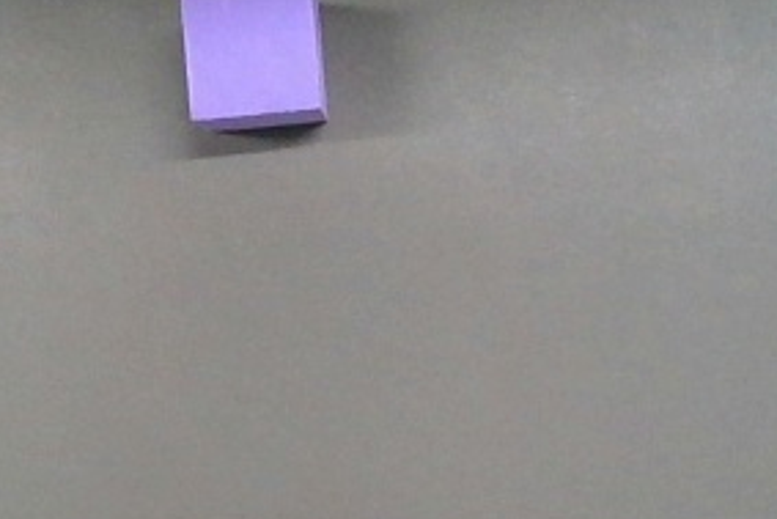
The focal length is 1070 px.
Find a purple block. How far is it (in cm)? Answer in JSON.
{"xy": [251, 37], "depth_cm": 49.5}
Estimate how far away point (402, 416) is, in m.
0.567
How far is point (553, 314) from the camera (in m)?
0.553
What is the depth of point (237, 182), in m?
0.558
